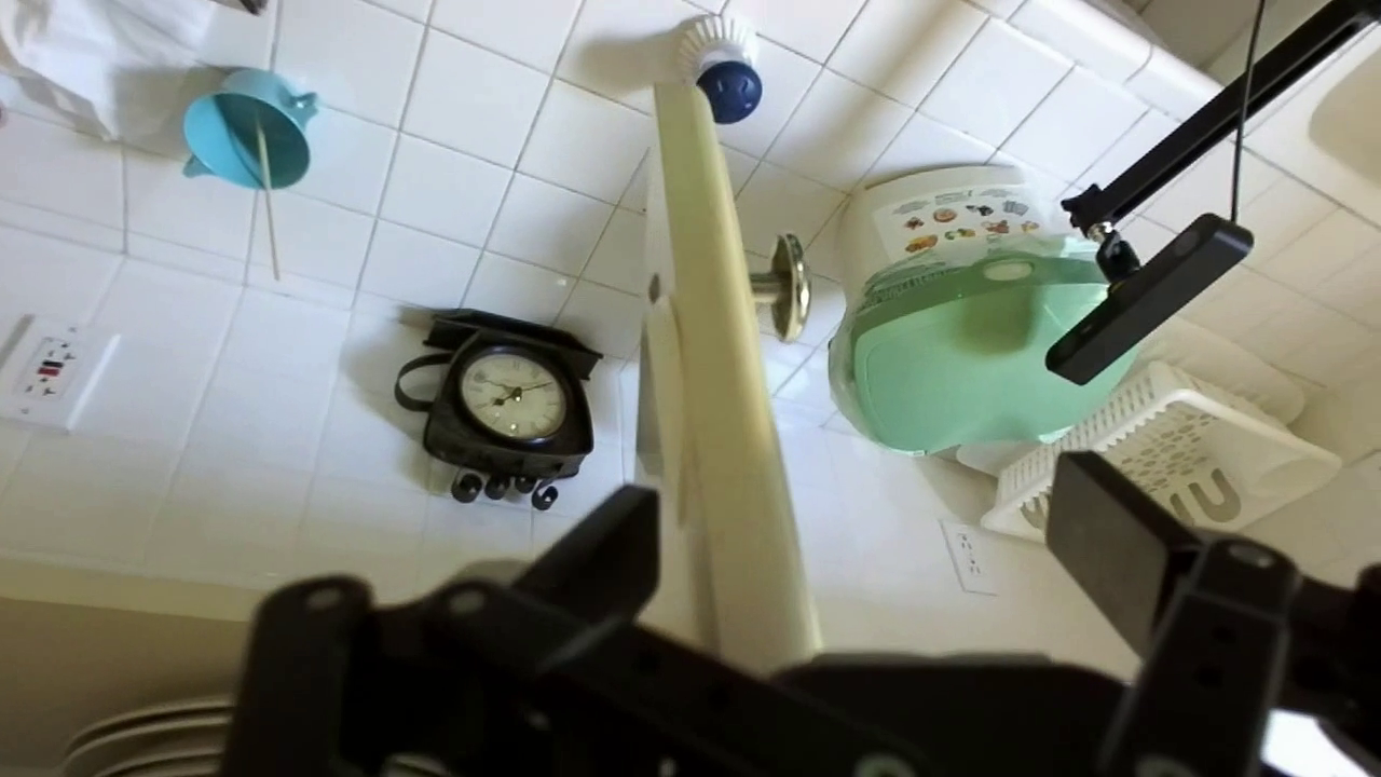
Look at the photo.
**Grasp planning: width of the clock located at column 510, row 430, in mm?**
210

